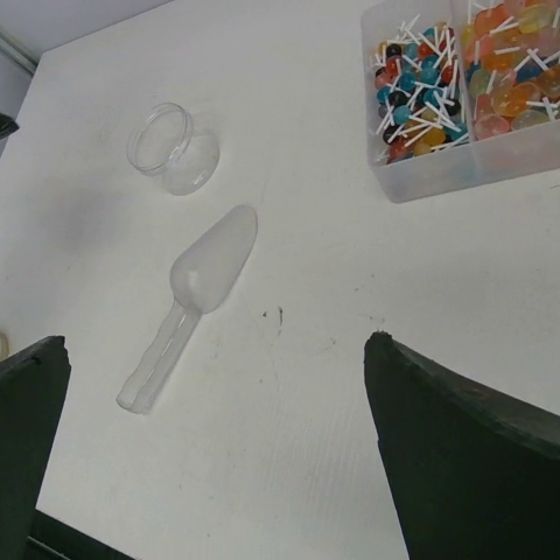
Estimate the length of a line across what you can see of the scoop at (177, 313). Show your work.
Real span ≈ 23.3 cm
Edge pixels: (118, 403), (249, 207)
Span in the image = sqrt((249 - 118)^2 + (403 - 207)^2) = 236 px
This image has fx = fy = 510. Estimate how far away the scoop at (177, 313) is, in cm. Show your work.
Distance from the camera = focal length * real span / span in the image = 510 * 23.3 / 236 = 50.4 cm
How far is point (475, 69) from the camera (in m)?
0.39
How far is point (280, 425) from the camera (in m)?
0.41
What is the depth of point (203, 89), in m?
0.63
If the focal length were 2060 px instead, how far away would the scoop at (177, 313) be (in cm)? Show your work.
Distance from the camera = focal length * real span / span in the image = 2060 * 23.3 / 236 = 203.4 cm
